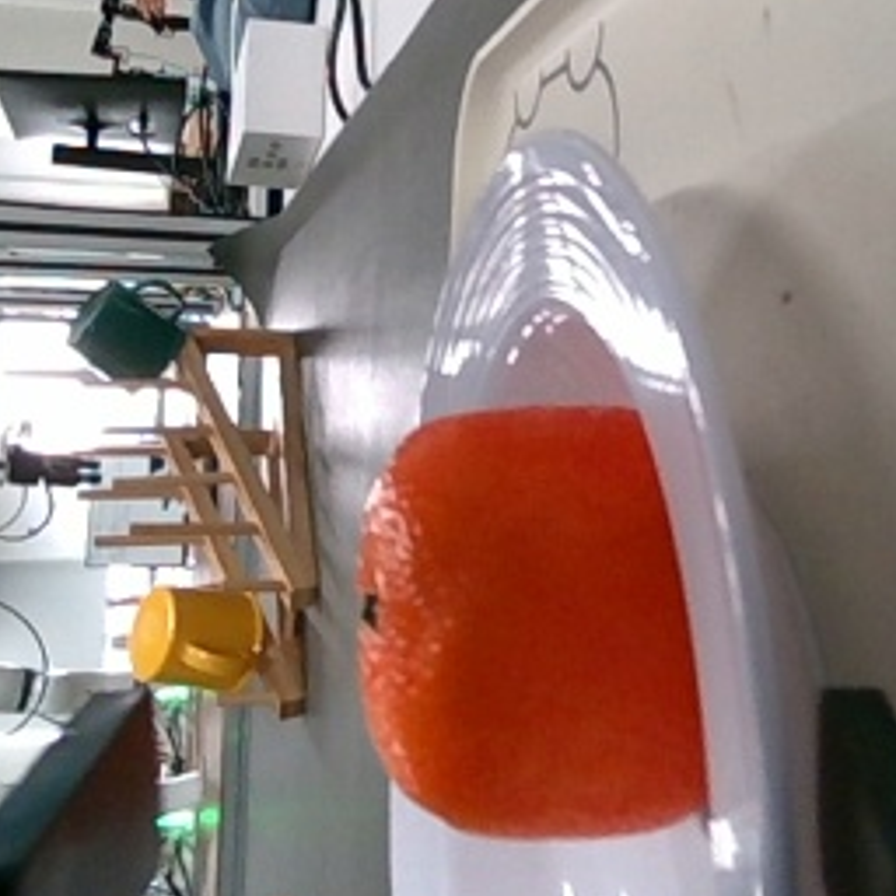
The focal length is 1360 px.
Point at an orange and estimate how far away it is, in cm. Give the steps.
Pixel: (526, 645)
Edge pixels: (502, 409), (544, 834)
Span in the image = √((544 - 502)² + (834 - 409)²) = 427 px
Real span ≈ 6.2 cm
Depth = focal length · real span / span in the image = 1360 · 6.2 / 427 = 19.7 cm
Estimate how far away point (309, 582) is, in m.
0.87
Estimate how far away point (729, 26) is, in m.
0.24
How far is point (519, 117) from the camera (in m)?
0.39
